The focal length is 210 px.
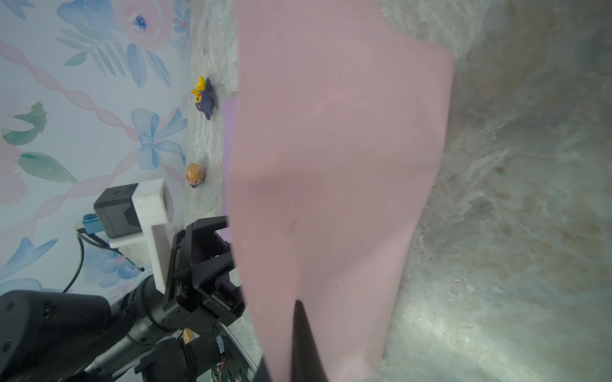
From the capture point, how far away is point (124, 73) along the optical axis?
0.501 meters

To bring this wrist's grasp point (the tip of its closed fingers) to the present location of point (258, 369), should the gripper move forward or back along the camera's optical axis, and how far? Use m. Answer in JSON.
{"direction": "back", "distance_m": 0.030}

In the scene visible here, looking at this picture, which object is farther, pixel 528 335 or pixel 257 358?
pixel 257 358

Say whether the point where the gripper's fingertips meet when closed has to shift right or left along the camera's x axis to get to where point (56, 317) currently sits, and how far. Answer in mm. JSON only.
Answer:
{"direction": "left", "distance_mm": 167}

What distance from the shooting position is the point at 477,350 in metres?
0.171

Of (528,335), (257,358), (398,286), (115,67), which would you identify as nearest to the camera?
(528,335)

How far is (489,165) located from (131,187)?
0.278 meters

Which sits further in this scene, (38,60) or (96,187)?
(96,187)

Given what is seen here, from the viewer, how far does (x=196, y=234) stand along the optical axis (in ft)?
0.765

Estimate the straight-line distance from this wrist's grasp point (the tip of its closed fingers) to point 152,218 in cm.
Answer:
13.2

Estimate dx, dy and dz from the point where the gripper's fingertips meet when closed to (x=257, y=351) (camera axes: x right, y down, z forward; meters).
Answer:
(-0.056, 0.218, 0.288)

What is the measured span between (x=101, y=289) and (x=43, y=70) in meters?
0.484

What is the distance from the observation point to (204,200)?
500mm

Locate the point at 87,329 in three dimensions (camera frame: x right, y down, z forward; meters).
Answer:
(-0.161, 0.104, 0.170)

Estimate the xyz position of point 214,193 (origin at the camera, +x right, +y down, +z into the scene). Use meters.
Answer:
(-0.162, 0.004, 0.463)

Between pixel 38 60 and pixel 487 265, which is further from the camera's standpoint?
pixel 38 60

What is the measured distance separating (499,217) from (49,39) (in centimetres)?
73.0

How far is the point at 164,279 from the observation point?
0.623ft

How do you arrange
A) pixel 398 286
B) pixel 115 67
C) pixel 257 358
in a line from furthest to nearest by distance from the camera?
1. pixel 115 67
2. pixel 257 358
3. pixel 398 286

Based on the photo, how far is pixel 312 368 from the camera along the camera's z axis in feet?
0.203

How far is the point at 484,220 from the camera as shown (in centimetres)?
16.4

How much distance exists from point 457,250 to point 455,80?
0.130m

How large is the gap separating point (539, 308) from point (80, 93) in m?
0.741

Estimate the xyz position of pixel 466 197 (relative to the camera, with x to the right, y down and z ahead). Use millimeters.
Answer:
(141, 5, 171)

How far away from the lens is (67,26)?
1.394ft

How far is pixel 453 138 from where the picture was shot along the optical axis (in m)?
0.174

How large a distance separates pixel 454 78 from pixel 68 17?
0.667 meters
